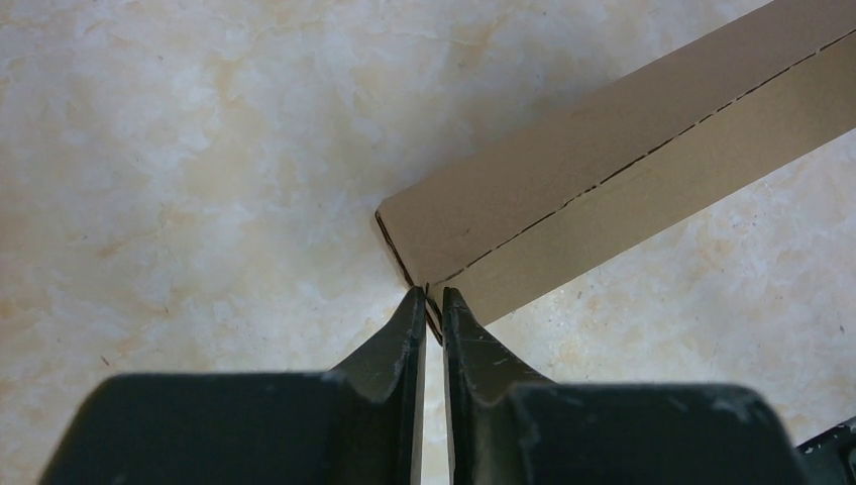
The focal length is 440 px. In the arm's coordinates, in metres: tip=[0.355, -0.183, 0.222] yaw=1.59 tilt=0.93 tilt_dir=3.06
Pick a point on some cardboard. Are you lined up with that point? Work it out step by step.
Cardboard: at (530, 211)
Where the gripper would land if lowered straight down: (400, 279)
Offset right in the image ≈ 0.041 m
Offset up in the image ≈ 0.033 m
Image right, in the arm's axes = (cos(yaw), sin(yaw)) = (cos(1.59), sin(1.59)) = (-0.019, 1.000)
Image up, in the arm's axes = (-sin(yaw), cos(yaw)) = (-1.000, -0.019)
Move = offset right · image right + offset up · image up = 0.041 · (-0.019, 1.000) + 0.033 · (-1.000, -0.019) = (-0.034, 0.040) m
New position = tip + move = (0.355, -0.183) + (-0.034, 0.040) = (0.321, -0.143) m
Length of the move = √((-0.034)² + 0.040²) = 0.052 m
Lined up (within 0.02 m)? 0.052 ≥ 0.02, so no
